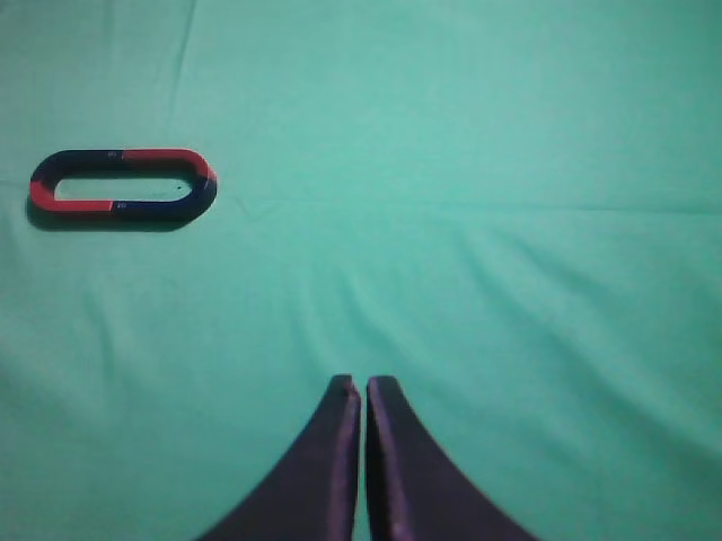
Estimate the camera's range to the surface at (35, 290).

~46.3 cm

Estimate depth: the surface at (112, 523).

~40.5 cm

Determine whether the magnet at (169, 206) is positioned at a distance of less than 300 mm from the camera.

no

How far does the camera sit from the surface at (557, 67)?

~50.8 cm

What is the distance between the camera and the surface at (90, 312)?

~45.7 cm

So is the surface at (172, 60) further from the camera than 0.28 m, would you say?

yes

